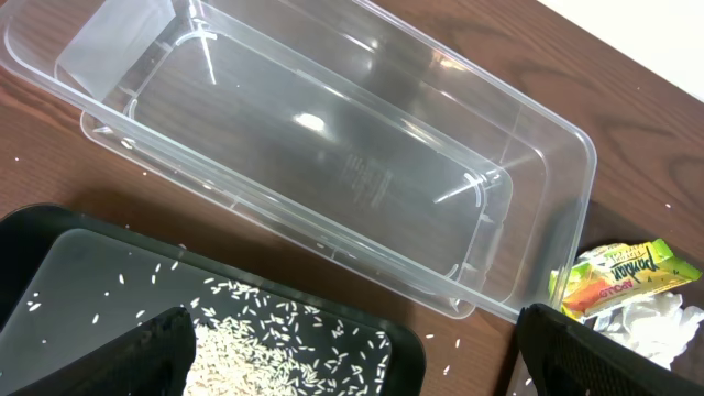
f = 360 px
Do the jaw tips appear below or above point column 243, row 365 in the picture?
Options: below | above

above

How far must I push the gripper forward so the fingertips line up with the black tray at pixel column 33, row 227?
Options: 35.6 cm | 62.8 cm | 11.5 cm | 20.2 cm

11.5 cm

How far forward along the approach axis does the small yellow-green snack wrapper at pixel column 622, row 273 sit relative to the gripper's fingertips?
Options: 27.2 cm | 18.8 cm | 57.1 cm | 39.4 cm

18.8 cm

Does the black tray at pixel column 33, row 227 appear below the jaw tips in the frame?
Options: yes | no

no

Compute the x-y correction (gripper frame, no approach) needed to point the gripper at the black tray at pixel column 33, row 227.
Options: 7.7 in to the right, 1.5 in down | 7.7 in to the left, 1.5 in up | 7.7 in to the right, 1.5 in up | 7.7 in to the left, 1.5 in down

7.7 in to the left, 1.5 in down

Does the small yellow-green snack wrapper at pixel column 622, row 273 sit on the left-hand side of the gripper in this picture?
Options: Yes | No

No

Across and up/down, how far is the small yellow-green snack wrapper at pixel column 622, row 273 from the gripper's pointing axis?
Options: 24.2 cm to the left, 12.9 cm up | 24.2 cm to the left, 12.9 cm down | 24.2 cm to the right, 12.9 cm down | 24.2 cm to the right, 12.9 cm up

24.2 cm to the right, 12.9 cm down

